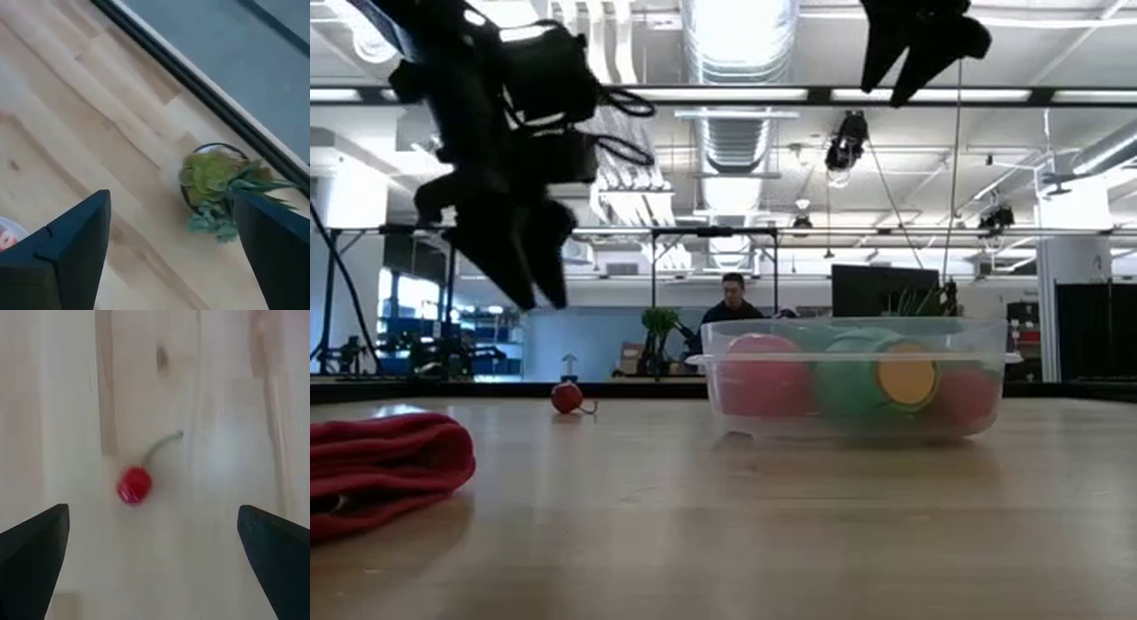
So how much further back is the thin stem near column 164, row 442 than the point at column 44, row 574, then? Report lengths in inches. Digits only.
4.5

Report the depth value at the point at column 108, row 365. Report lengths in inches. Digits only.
7.8

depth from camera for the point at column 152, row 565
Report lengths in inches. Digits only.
7.4

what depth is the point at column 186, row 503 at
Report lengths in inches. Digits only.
7.5

